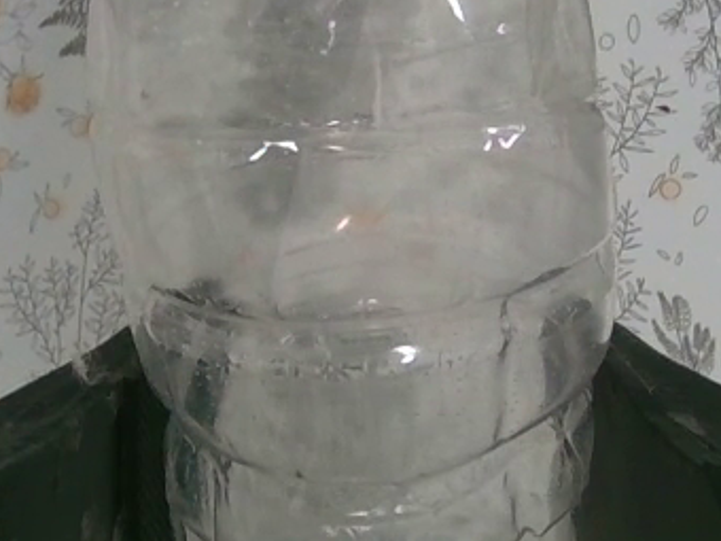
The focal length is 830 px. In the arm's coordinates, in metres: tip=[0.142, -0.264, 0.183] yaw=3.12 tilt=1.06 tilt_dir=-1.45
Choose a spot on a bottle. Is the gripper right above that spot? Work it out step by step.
Bottle: at (346, 221)
Spot straight below the gripper: (384, 303)
Gap right in the image ≈ 0.017 m (measured parallel to the ground, though from here the point appears left of the landing spot)
Gap up in the image ≈ 0.004 m
Image right, in the arm's axes = (cos(yaw), sin(yaw)) = (cos(3.12), sin(3.12)) = (-1.000, 0.022)
Image up, in the arm's axes = (-sin(yaw), cos(yaw)) = (-0.022, -1.000)
Move = gap right × image right + gap up × image up = 0.017 × (-1.000, 0.022) + 0.004 × (-0.022, -1.000) = (-0.017, -0.004) m
Goal = tip + move = (0.142, -0.264) + (-0.017, -0.004) = (0.125, -0.268) m
Length of the move = √((-0.017)² + (-0.004)²) = 0.017 m
Lined up (within 0.02 m)? 0.017 < 0.02, so yes
